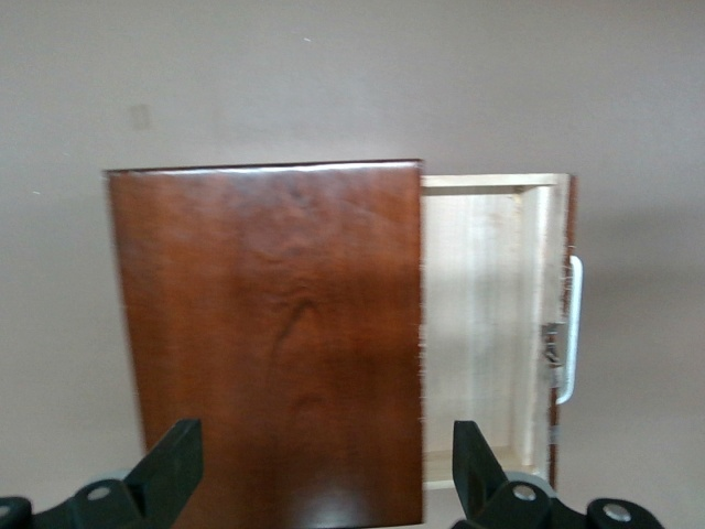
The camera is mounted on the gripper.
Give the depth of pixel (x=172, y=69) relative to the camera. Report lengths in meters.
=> ~0.519 meters
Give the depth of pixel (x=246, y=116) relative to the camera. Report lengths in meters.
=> ~0.532 meters
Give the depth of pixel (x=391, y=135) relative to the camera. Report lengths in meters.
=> ~0.543 meters
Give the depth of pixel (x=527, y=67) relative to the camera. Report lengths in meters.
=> ~0.533 meters
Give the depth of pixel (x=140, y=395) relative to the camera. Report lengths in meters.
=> ~0.375 meters
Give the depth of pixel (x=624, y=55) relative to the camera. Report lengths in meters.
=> ~0.535 meters
